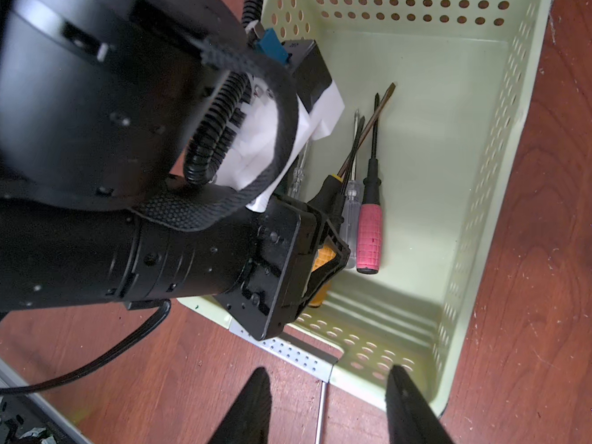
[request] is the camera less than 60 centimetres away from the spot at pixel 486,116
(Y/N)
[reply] Y
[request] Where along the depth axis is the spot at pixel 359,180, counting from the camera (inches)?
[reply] ~10.8 inches
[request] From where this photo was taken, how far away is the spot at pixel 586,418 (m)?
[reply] ~0.185 metres
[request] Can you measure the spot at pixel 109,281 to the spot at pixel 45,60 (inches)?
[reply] ~2.7 inches
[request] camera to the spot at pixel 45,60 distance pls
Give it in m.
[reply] ~0.068 metres
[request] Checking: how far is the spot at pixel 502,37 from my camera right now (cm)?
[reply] ~23.4 centimetres
